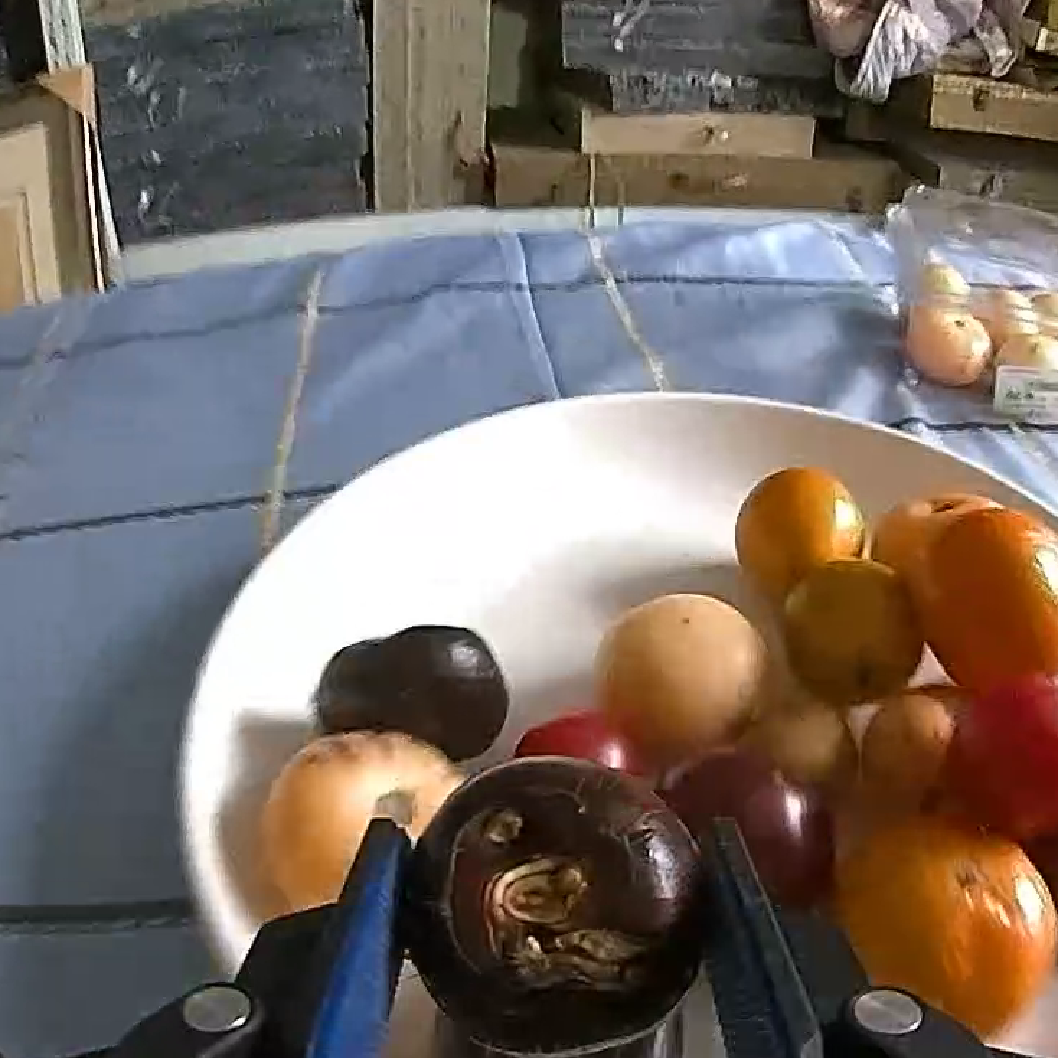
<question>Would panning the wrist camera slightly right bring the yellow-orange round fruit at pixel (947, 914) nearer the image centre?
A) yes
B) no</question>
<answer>A) yes</answer>
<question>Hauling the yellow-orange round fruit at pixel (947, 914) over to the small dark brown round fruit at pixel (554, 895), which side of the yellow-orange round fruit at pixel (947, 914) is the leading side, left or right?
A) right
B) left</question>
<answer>B) left</answer>
